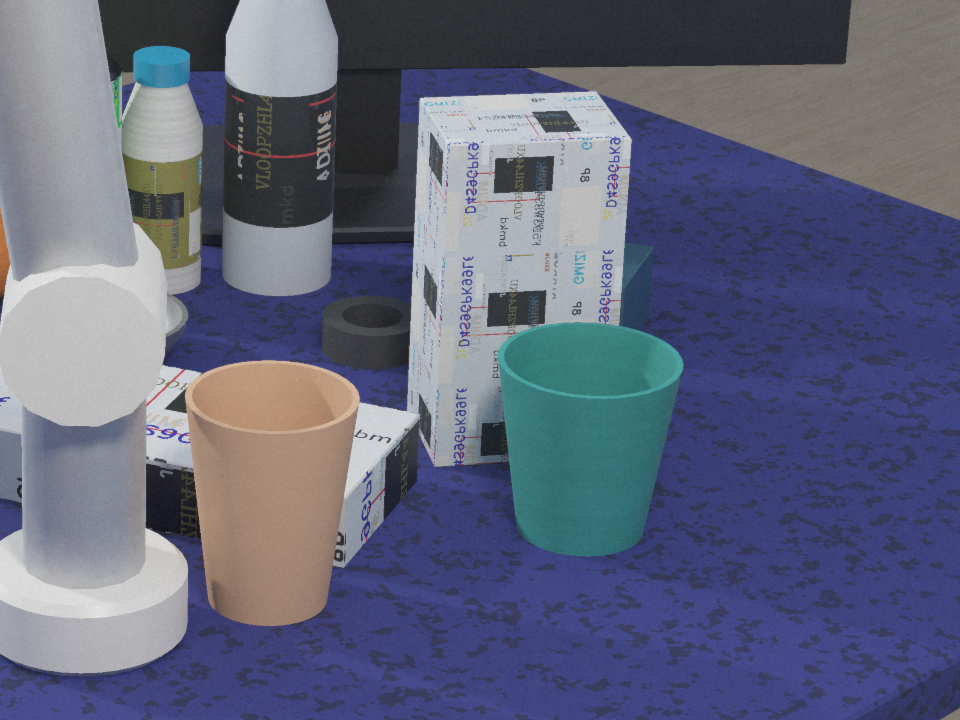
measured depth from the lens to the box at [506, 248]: 1.71 m
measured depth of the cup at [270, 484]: 1.56 m
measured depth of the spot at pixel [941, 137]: 4.55 m
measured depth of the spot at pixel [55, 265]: 1.49 m
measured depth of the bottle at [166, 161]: 1.90 m
